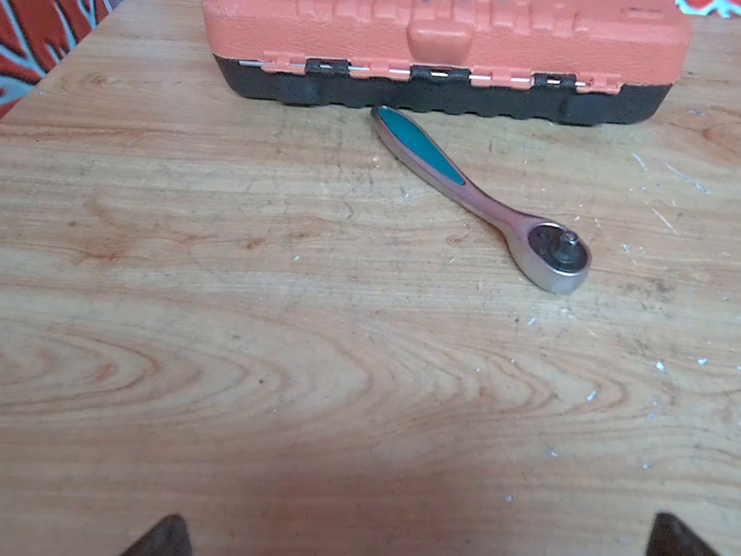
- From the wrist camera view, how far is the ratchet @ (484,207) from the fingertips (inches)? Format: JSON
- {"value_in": 6.2}
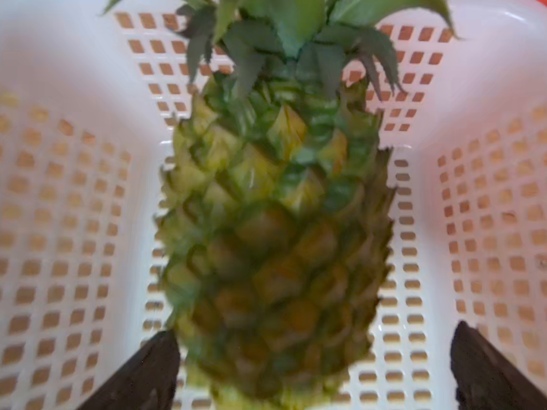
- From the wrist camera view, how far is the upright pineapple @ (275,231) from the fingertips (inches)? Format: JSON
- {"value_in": 1.4}
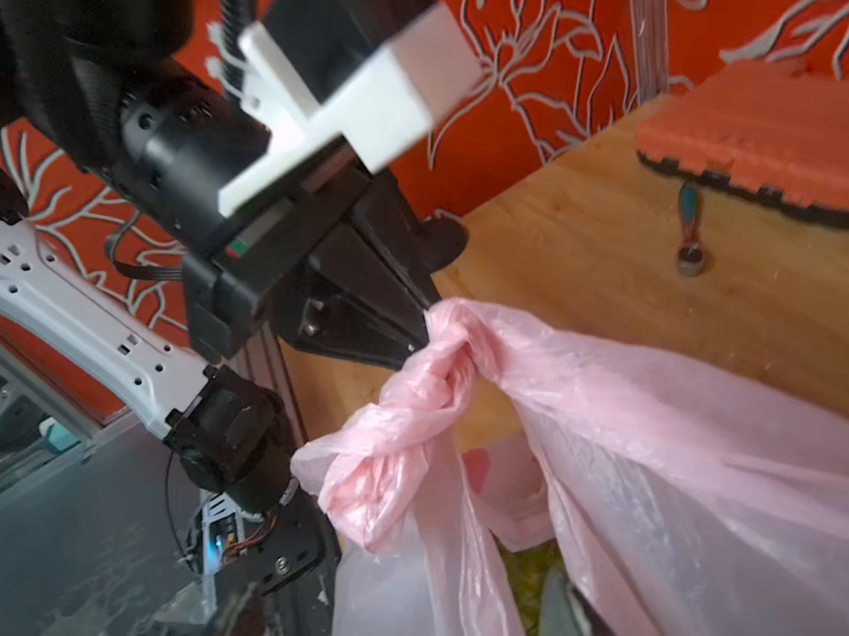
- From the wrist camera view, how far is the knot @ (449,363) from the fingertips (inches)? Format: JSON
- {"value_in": 2.9}
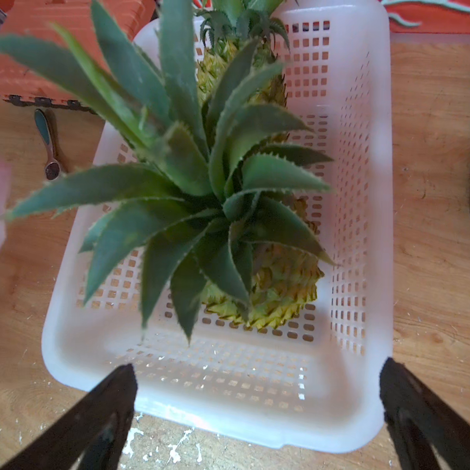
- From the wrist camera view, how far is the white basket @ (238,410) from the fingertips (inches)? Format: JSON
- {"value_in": 3.9}
